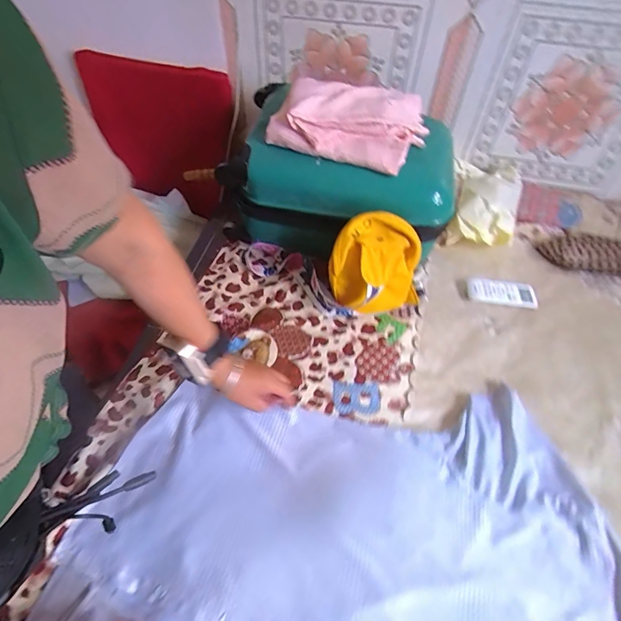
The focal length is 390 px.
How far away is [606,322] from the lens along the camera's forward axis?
0.710 m

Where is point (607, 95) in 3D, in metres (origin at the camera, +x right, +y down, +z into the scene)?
(0.610, -0.441, 0.796)

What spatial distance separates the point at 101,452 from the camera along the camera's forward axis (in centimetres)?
56.4

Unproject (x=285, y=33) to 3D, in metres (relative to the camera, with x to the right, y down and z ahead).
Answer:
(-0.051, -0.572, 0.802)

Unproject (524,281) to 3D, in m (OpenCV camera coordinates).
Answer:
(0.439, -0.060, 0.796)

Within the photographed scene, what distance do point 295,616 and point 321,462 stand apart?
17.5 centimetres

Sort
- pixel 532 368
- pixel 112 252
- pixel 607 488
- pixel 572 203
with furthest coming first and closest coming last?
pixel 572 203
pixel 532 368
pixel 607 488
pixel 112 252

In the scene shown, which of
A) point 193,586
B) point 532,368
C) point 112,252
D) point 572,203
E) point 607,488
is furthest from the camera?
point 572,203

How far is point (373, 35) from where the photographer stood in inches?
30.86

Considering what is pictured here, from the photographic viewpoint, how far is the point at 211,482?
20.78 inches

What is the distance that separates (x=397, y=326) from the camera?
2.304ft

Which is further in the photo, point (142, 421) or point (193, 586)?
point (142, 421)

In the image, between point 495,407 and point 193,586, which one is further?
point 495,407

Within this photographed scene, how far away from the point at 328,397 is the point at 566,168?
2.672 ft

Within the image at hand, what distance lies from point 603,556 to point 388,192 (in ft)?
1.929

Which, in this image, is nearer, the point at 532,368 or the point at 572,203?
the point at 532,368

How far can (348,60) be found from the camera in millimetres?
827

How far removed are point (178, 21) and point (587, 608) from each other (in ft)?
3.905

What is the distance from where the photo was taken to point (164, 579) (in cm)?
45.9

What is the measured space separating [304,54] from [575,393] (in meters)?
0.834

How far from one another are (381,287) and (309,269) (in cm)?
17.7

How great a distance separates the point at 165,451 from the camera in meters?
0.552

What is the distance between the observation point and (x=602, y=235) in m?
0.873
